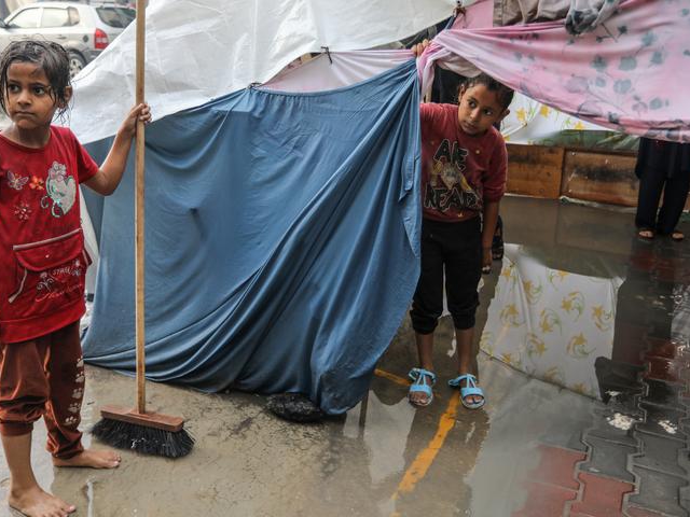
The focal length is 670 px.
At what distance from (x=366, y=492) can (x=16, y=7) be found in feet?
83.4

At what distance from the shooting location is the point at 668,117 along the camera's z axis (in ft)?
8.41

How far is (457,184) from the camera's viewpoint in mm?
3263

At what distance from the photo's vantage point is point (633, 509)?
2698 millimetres

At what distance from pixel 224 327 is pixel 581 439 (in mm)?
1854

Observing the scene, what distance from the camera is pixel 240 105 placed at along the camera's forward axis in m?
3.45

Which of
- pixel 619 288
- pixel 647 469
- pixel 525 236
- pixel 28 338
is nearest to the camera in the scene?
pixel 28 338

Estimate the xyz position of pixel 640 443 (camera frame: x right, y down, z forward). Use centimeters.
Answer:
(142, 89, 317)

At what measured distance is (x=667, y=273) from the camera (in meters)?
5.59

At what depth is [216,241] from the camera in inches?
139

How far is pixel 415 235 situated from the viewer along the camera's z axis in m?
3.00

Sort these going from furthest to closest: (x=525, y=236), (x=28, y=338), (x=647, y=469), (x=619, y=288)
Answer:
(x=525, y=236), (x=619, y=288), (x=647, y=469), (x=28, y=338)

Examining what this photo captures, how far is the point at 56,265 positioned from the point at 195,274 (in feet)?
3.63

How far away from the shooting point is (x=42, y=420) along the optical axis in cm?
325

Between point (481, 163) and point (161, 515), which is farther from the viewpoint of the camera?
point (481, 163)

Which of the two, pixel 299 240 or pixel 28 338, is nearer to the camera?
pixel 28 338

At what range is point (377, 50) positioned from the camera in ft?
11.8

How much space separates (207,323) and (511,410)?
5.46 feet

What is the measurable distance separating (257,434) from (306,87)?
1766mm

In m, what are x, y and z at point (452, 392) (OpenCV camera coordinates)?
(0.59, 0.74, 3.65)

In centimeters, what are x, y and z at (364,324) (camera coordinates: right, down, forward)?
(9, 31, 316)

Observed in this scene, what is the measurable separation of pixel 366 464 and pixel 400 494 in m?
0.25
